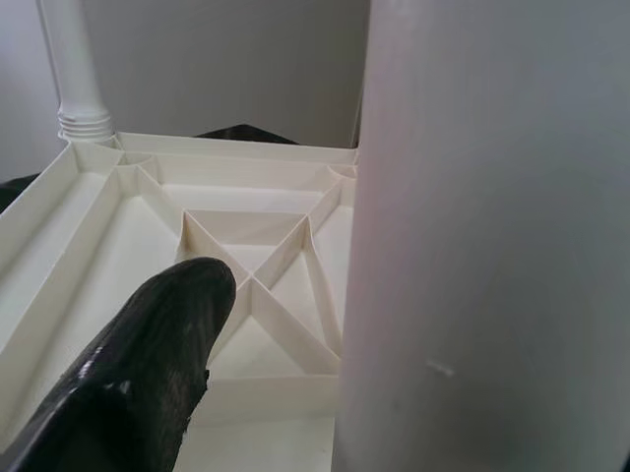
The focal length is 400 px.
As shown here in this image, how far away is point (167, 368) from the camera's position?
0.066 metres

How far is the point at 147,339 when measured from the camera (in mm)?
64

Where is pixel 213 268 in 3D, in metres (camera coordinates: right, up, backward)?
(-0.024, -0.009, -0.092)

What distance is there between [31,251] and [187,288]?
0.209 meters

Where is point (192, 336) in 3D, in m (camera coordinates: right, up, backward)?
(-0.023, -0.020, -0.074)

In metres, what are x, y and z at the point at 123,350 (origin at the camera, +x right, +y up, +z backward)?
(-0.030, -0.019, -0.061)

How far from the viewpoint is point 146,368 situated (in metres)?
0.062

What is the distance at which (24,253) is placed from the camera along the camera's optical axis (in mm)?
230

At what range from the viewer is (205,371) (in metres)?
0.082

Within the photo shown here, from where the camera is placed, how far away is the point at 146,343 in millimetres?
64

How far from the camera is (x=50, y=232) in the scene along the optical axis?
254 millimetres

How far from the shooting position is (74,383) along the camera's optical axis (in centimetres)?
5.8

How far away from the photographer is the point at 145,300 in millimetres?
73
